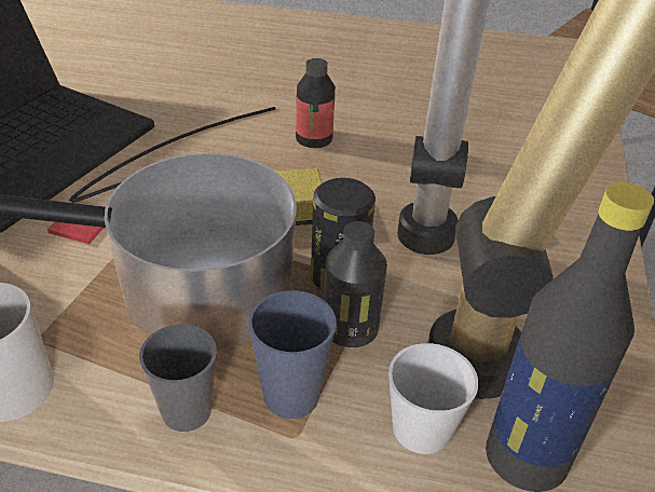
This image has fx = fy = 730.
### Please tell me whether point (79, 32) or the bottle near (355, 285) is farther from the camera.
Point (79, 32).

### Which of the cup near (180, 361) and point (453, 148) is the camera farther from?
Point (453, 148).

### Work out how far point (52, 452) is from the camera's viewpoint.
26.1 inches.

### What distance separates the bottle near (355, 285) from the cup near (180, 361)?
7.3 inches.

